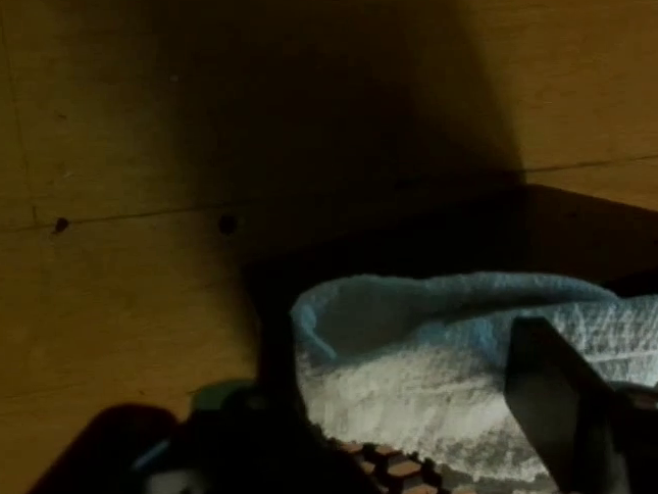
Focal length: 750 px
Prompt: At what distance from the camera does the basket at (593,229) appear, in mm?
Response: 262 mm.

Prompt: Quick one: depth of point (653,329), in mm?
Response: 196 mm.

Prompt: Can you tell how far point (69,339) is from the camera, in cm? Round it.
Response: 32 cm.

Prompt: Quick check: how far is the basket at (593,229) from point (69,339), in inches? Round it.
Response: 8 in.

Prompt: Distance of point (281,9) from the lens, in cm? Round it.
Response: 31 cm.

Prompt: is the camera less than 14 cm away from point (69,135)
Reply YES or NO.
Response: NO.

